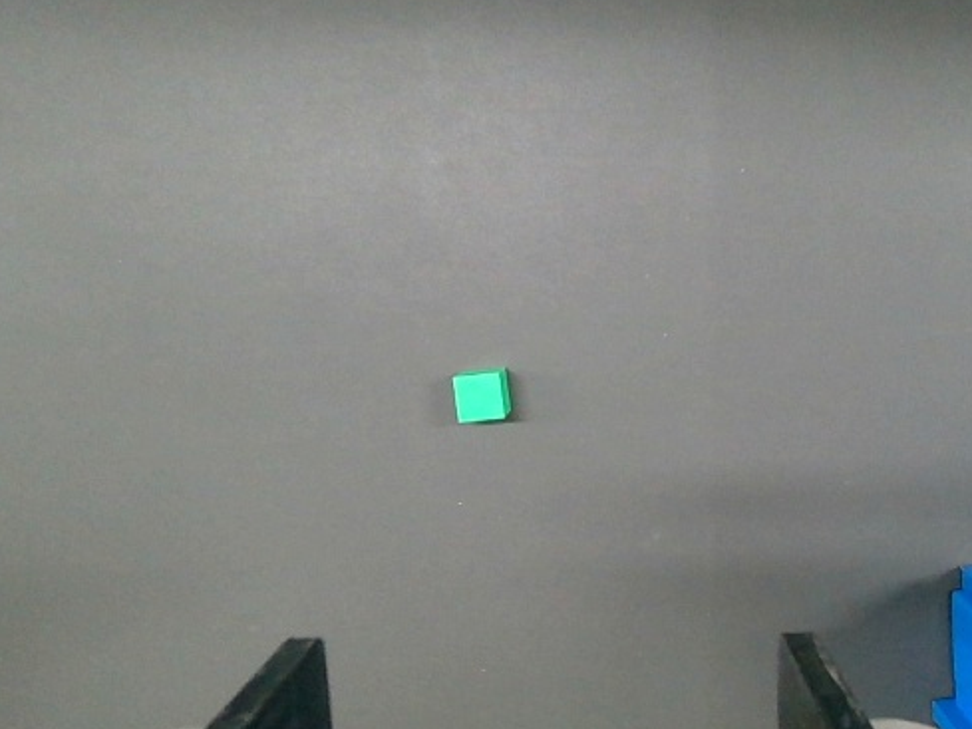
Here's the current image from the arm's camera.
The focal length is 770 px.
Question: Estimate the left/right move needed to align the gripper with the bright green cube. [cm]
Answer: left 8.4

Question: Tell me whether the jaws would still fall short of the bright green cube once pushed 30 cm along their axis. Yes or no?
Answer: yes

